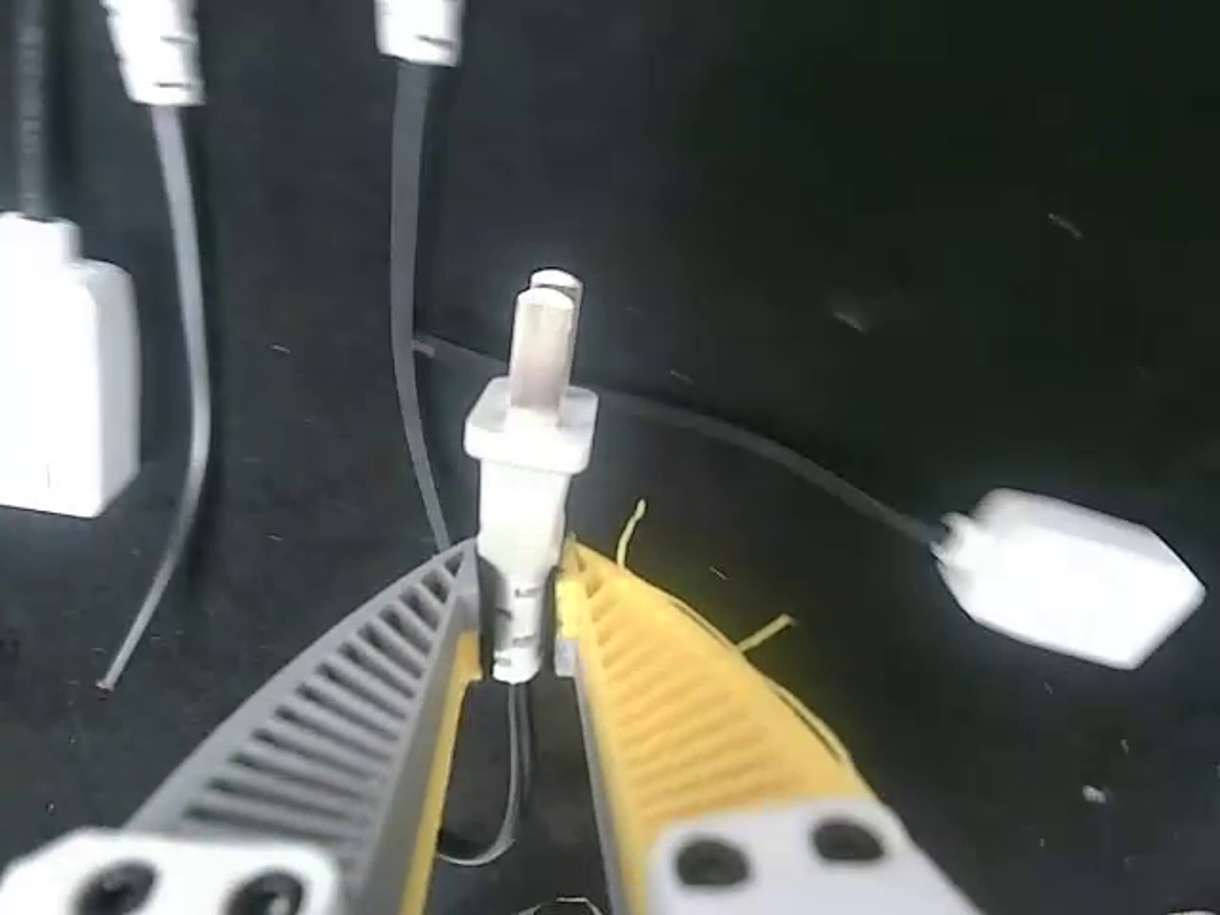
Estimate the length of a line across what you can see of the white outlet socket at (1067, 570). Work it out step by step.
True size ≈ 3.3 cm
Edge pixels: (1043, 646), (1087, 510)
Apparent size = √((1087 - 1043)² + (646 - 510)²) = 143 px
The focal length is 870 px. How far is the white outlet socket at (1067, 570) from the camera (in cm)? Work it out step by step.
Distance from the camera = focal length × true size / apparent size = 870 × 3.3 / 143 = 20.1 cm
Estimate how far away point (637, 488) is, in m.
0.195
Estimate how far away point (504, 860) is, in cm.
25.3
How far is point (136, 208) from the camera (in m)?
0.161
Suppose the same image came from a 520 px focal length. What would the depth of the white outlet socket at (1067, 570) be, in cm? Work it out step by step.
Distance from the camera = focal length × true size / apparent size = 520 × 3.3 / 143 = 12.0 cm
